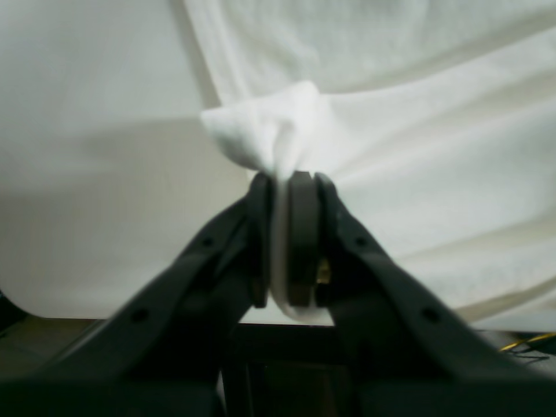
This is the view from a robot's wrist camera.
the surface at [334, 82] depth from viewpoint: 0.17 metres
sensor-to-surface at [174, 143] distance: 0.21 metres
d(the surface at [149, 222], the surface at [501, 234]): 0.23 metres
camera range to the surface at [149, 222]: 0.24 metres
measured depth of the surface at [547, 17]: 0.14 metres
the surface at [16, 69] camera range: 0.23 metres
